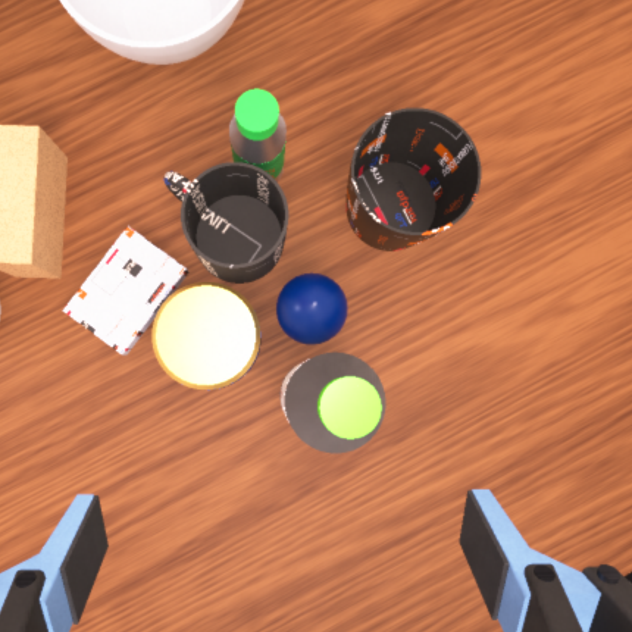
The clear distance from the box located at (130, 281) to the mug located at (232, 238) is 13 millimeters.
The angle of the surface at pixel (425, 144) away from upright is 6°.
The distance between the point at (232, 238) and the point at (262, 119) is 107 millimeters.
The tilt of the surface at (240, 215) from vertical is 90°.
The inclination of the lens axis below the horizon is 81°.
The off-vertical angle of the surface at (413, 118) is 4°.
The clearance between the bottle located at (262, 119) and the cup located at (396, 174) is 51 millimeters.
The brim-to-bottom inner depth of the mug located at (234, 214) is 59 millimeters.
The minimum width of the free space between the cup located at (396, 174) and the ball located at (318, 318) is 45 millimeters.
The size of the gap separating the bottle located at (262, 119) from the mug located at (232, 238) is 6 millimeters.
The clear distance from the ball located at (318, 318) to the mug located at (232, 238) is 20 millimeters.
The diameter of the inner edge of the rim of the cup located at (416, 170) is 88 millimeters.
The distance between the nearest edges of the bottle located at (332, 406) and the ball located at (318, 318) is 11 millimeters.
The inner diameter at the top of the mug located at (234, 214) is 73 millimeters.
